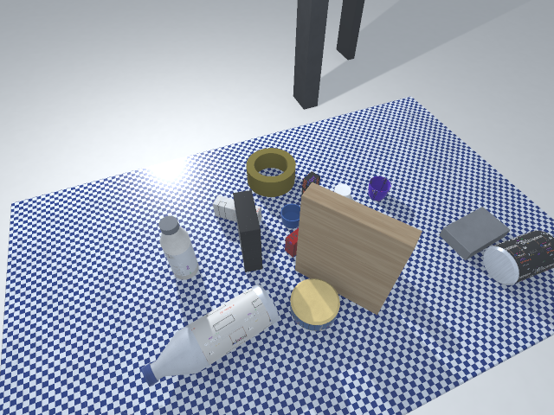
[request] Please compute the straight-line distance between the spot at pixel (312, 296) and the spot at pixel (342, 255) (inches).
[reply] 4
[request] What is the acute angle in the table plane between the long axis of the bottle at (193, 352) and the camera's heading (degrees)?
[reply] 56
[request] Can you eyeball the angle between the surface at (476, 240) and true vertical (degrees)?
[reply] 90
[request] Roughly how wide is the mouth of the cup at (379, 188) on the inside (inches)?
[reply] 2
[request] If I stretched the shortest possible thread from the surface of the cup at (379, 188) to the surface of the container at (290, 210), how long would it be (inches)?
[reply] 6
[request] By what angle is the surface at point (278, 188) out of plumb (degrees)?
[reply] 0
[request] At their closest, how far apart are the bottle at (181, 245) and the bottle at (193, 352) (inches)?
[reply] 4
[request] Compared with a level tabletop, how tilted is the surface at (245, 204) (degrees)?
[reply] 0
